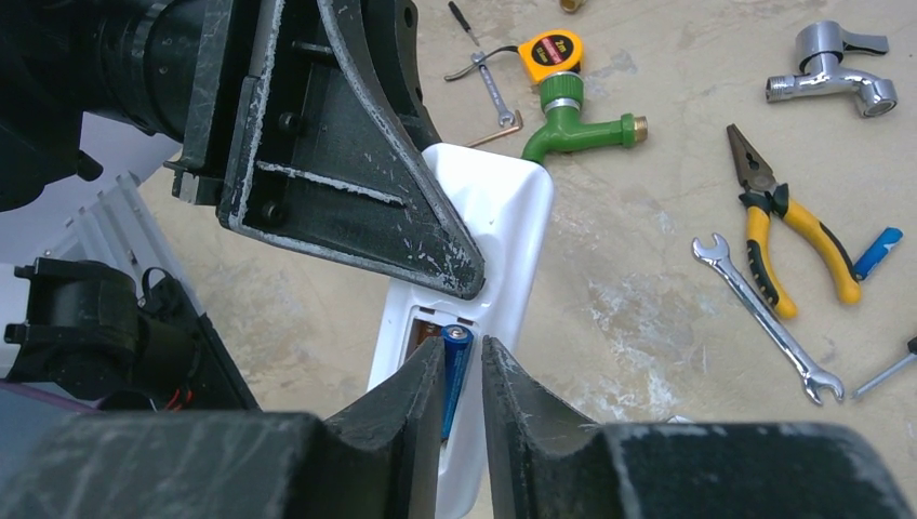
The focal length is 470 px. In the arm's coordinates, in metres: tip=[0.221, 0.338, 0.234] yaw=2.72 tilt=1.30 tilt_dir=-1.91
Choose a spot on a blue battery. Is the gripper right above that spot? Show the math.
Blue battery: at (456, 334)
Spot straight below the gripper: (462, 350)
Gap right in the image ≈ -0.002 m
Gap up in the image ≈ 0.005 m
Image right, in the arm's axes = (cos(yaw), sin(yaw)) = (cos(2.72), sin(2.72)) = (-0.912, 0.409)
Image up, in the arm's axes = (-sin(yaw), cos(yaw)) = (-0.409, -0.912)
Move = gap right × image right + gap up × image up = -0.002 × (-0.912, 0.409) + 0.005 × (-0.409, -0.912) = (0.000, -0.005) m
Target = tip + move = (0.221, 0.338) + (0.000, -0.005) = (0.221, 0.333) m
Length of the move = √(0.000² + (-0.005)²) = 0.005 m
Lined up (within 0.02 m)? 0.005 < 0.02, so yes
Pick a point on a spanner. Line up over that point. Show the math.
Spanner: at (820, 378)
Spot straight below the gripper: (462, 350)
Gap right in the image ≈ 0.173 m
Gap up in the image ≈ 0.025 m, ignoring height (the point only appears below the landing spot because of the viewpoint)
Image right, in the arm's axes = (cos(yaw), sin(yaw)) = (cos(2.72), sin(2.72)) = (-0.912, 0.409)
Image up, in the arm's axes = (-sin(yaw), cos(yaw)) = (-0.409, -0.912)
Move = gap right × image right + gap up × image up = 0.173 × (-0.912, 0.409) + 0.025 × (-0.409, -0.912) = (-0.168, 0.048) m
Target = tip + move = (0.221, 0.338) + (-0.168, 0.048) = (0.053, 0.386) m
Length of the move = √((-0.168)² + 0.048²) = 0.175 m
Lined up before the move (within 0.02 m)? 0.175 ≥ 0.02, so no
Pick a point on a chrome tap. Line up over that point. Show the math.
Chrome tap: at (823, 40)
Spot straight below the gripper: (462, 350)
Gap right in the image ≈ 0.241 m
Gap up in the image ≈ 0.278 m
Image right, in the arm's axes = (cos(yaw), sin(yaw)) = (cos(2.72), sin(2.72)) = (-0.912, 0.409)
Image up, in the arm's axes = (-sin(yaw), cos(yaw)) = (-0.409, -0.912)
Move = gap right × image right + gap up × image up = 0.241 × (-0.912, 0.409) + 0.278 × (-0.409, -0.912) = (-0.333, -0.155) m
Target = tip + move = (0.221, 0.338) + (-0.333, -0.155) = (-0.112, 0.183) m
Length of the move = √((-0.333)² + (-0.155)²) = 0.367 m
Lined up before the move (within 0.02 m)? 0.367 ≥ 0.02, so no
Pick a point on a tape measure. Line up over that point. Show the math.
Tape measure: at (552, 51)
Spot straight below the gripper: (462, 350)
Gap right in the image ≈ 0.033 m
Gap up in the image ≈ 0.339 m
Image right, in the arm's axes = (cos(yaw), sin(yaw)) = (cos(2.72), sin(2.72)) = (-0.912, 0.409)
Image up, in the arm's axes = (-sin(yaw), cos(yaw)) = (-0.409, -0.912)
Move = gap right × image right + gap up × image up = 0.033 × (-0.912, 0.409) + 0.339 × (-0.409, -0.912) = (-0.169, -0.296) m
Target = tip + move = (0.221, 0.338) + (-0.169, -0.296) = (0.052, 0.042) m
Length of the move = √((-0.169)² + (-0.296)²) = 0.341 m
Lined up before the move (within 0.02 m)? 0.341 ≥ 0.02, so no
